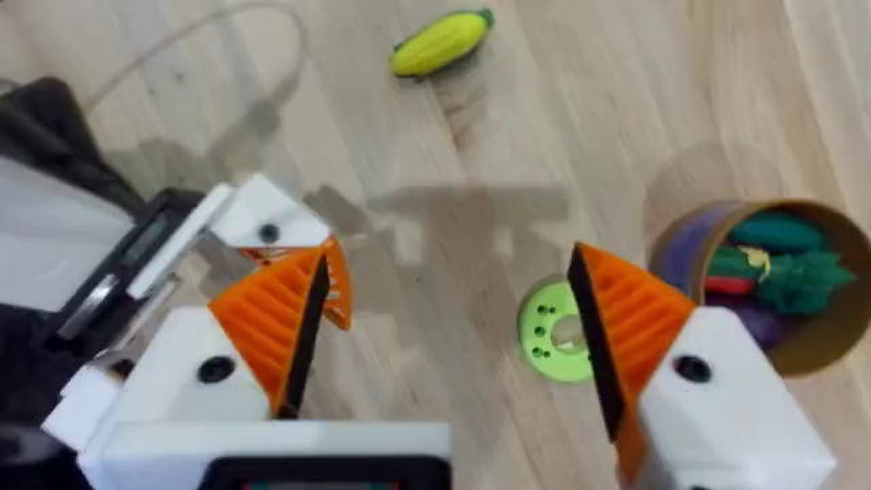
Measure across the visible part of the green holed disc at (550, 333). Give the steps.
Physical size ≈ 8.6 cm
Edge pixels: (539, 286), (562, 380)
Apparent size = sqrt((562 - 539)^2 + (380 - 286)^2) = 97 px
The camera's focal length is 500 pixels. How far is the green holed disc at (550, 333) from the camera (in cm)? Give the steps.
Depth = focal length * physical size / apparent size = 500 * 8.6 / 97 = 44.3 cm
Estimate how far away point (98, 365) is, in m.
0.264
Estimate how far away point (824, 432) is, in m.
0.489
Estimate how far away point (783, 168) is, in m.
0.462
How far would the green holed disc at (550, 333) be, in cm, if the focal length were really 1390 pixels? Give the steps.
Depth = focal length * physical size / apparent size = 1390 * 8.6 / 97 = 123.2 cm
